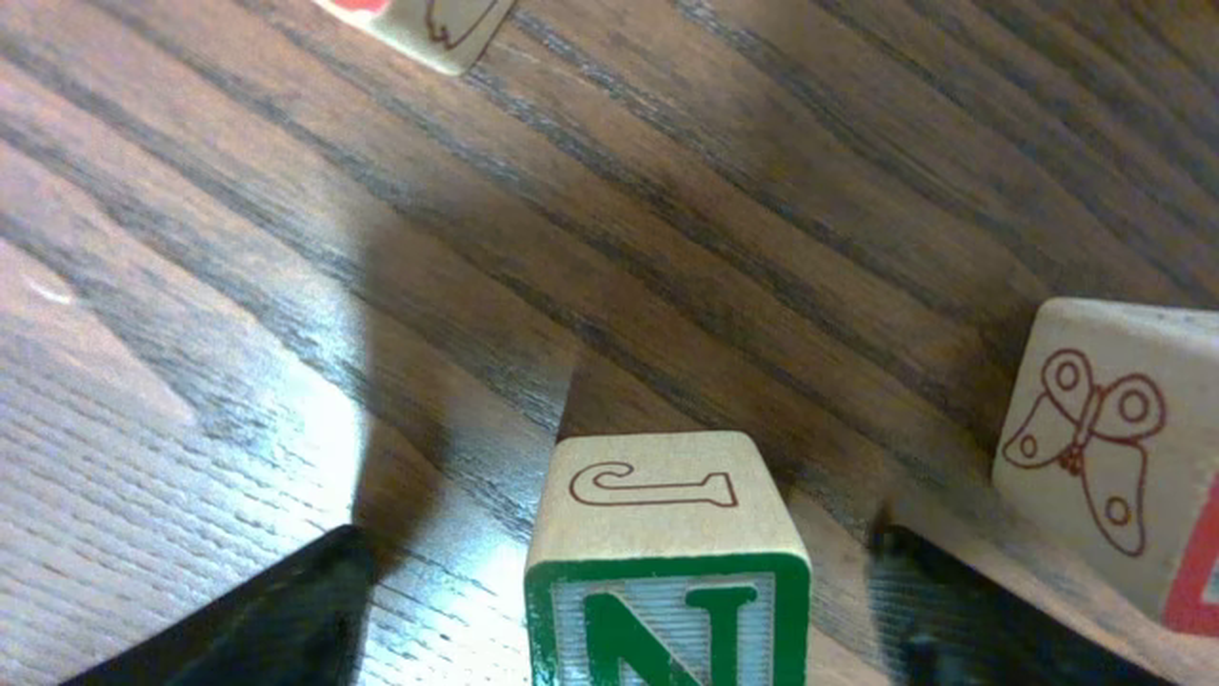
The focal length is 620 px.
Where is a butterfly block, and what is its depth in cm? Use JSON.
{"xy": [1107, 460], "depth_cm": 7.1}
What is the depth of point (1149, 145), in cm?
7.9
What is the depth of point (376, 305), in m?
0.086
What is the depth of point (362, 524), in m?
0.095
